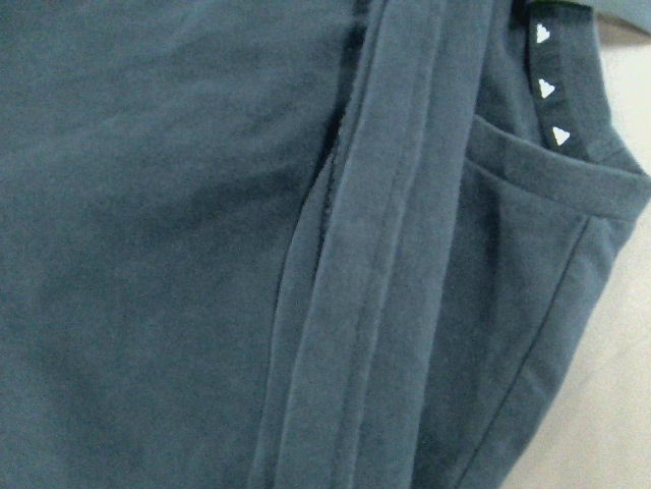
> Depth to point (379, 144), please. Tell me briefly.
It's roughly 15.2 centimeters from the lens.
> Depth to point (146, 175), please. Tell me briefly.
It's roughly 14.8 centimeters from the lens.
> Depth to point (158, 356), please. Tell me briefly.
It's roughly 14.7 centimeters from the lens.
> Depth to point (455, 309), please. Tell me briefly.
It's roughly 15.4 centimeters from the lens.
